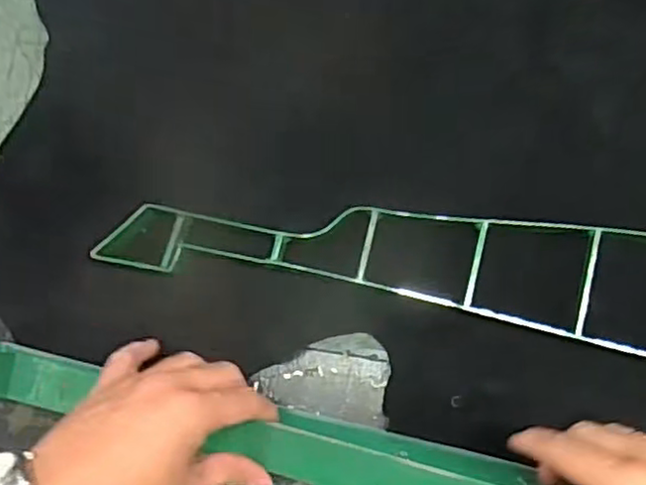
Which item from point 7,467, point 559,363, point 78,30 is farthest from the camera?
point 78,30

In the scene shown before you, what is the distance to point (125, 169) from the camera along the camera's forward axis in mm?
520

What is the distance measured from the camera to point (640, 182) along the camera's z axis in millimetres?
527

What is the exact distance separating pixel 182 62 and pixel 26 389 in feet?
0.842

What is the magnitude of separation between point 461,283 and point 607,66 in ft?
0.726

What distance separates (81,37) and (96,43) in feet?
0.041

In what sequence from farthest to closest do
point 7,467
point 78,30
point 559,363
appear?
point 78,30, point 559,363, point 7,467

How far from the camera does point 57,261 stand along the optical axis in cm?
51.8

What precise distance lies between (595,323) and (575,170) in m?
0.134

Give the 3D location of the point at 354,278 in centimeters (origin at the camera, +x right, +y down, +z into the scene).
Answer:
(2.3, 2.6, 46.9)

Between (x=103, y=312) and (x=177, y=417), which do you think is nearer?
(x=177, y=417)

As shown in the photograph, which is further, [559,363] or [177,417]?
[559,363]

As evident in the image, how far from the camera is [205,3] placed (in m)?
0.533

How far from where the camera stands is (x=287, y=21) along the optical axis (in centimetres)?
51.4

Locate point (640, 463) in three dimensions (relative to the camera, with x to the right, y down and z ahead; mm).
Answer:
(169, 117, 322)

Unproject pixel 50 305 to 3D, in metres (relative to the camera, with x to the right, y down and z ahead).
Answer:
(-0.192, 0.048, 0.517)

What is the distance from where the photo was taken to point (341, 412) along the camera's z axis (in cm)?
50.4

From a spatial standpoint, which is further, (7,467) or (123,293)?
(123,293)

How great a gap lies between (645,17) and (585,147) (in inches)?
4.33

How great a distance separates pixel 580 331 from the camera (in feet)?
1.465

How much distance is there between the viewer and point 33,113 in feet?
1.787

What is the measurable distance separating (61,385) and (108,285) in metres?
0.076

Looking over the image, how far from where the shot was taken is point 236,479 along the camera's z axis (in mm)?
423
